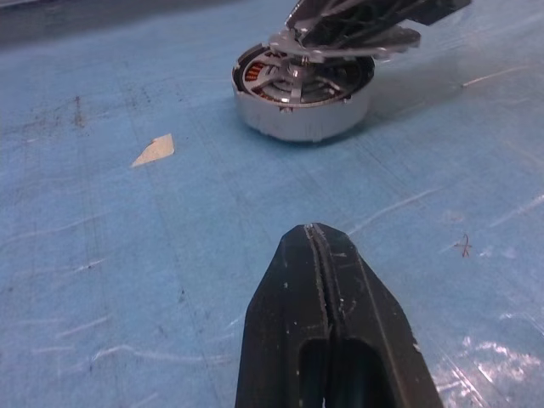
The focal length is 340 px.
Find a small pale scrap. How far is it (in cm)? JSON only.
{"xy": [154, 150], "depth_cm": 22.5}
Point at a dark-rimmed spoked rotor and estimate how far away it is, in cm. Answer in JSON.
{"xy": [291, 76], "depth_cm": 19.6}
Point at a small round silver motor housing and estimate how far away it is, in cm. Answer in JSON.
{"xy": [297, 119], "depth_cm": 19.7}
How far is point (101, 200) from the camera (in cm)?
19.5
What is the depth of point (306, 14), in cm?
18.2
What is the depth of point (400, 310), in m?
0.07
